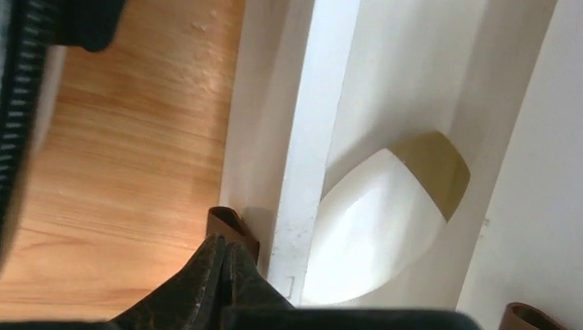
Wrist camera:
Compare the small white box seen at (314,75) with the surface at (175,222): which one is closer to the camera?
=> Of the two, the small white box seen at (314,75) and the surface at (175,222), the one nearest the camera is the small white box seen at (314,75).
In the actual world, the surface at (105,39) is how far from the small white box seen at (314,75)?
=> The real-world distance between the surface at (105,39) and the small white box seen at (314,75) is approximately 2 inches.
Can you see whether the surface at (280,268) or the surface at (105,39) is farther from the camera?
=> Comparing the surface at (280,268) with the surface at (105,39), the object at greater depth is the surface at (280,268).
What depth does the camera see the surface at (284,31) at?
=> Measured from the camera, the surface at (284,31) is 6 inches away.
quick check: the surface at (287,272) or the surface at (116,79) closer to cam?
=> Between the surface at (287,272) and the surface at (116,79), the one closer to the camera is the surface at (287,272).
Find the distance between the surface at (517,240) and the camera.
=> The range from the camera to the surface at (517,240) is 6 inches.
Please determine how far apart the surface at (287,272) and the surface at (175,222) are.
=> distance from the surface at (287,272) to the surface at (175,222) is roughly 3 inches
